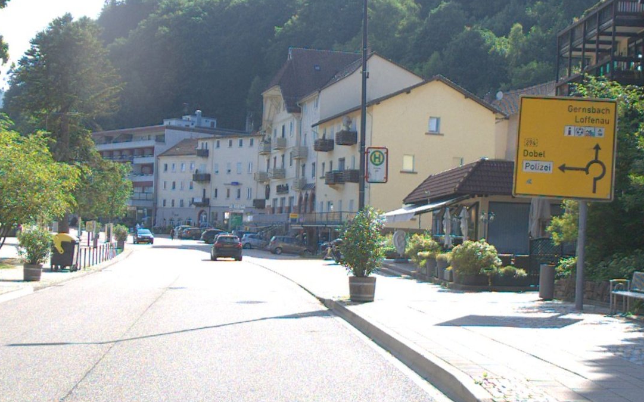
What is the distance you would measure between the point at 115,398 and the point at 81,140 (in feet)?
220

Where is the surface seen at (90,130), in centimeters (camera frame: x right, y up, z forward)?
(-1780, 515, 7354)

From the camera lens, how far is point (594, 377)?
9.83m

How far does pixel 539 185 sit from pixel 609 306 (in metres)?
2.87

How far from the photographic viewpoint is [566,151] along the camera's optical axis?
2007 cm

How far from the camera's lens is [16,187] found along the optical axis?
38.6 metres

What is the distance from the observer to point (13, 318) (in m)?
17.4

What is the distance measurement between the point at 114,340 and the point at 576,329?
23.0 ft

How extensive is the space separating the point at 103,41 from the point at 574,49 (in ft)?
120

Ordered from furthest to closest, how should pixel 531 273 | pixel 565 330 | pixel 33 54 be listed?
pixel 33 54, pixel 531 273, pixel 565 330

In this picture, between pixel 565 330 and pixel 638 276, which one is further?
pixel 638 276

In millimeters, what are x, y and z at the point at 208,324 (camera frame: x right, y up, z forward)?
(-1945, -2024, 16431)

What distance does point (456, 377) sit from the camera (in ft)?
31.8

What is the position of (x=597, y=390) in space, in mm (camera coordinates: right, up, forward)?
(2569, -1690, 9057)

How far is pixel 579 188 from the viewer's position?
65.7 ft

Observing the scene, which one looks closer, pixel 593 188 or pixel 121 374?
pixel 121 374

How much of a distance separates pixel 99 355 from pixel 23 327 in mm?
4009

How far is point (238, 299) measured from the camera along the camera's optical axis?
2277 centimetres

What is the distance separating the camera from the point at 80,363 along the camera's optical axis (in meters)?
11.1

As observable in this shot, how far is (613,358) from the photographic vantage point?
11.2m

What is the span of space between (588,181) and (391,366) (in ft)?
33.2

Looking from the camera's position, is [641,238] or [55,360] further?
[641,238]

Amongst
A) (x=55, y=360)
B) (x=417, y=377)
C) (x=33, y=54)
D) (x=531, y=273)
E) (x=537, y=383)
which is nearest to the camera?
(x=537, y=383)
